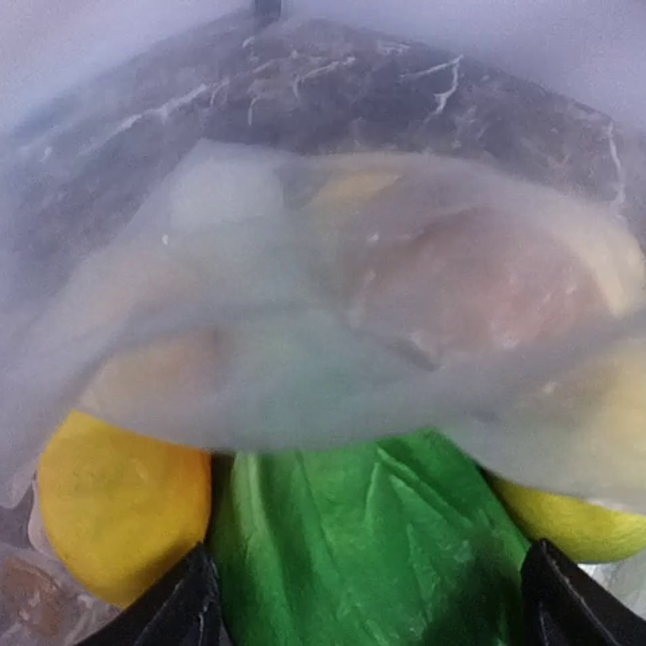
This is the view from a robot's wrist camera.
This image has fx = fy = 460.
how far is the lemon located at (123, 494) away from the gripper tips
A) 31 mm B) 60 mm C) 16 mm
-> B) 60 mm
